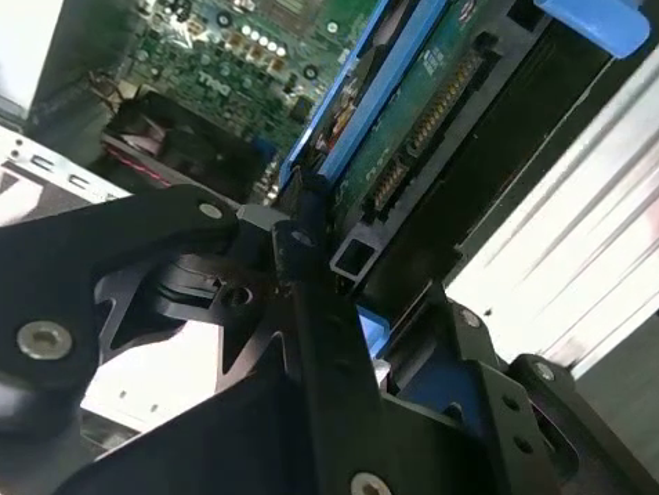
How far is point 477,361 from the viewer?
10.3 cm

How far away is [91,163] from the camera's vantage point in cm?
31.0

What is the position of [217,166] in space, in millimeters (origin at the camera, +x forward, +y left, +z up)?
(356, 73, 52)

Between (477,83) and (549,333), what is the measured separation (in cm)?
51.0

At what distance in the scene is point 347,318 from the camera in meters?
0.092

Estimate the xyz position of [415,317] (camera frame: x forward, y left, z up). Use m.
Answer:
(0.130, -0.020, -0.017)

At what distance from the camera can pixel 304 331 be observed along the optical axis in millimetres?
84

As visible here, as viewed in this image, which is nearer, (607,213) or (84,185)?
(84,185)

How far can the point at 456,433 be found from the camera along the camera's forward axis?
0.287ft

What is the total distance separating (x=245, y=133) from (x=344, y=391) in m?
0.398

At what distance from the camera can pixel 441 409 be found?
103mm

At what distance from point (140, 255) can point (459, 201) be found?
70mm

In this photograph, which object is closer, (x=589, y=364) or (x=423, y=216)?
(x=423, y=216)

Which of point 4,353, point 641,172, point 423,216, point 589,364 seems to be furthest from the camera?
point 589,364

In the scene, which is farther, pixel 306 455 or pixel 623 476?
pixel 623 476

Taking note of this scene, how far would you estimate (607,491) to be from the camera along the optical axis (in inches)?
3.68

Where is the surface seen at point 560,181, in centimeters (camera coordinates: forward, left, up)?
(48.3, -20.2, 5.7)

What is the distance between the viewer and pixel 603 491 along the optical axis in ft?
0.308

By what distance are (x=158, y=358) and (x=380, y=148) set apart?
1.754ft

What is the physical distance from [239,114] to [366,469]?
0.407 m

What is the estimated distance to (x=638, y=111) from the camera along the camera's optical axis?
0.450 metres

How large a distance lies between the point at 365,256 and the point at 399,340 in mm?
22

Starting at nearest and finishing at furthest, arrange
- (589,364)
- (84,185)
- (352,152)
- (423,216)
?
(423,216) < (352,152) < (84,185) < (589,364)
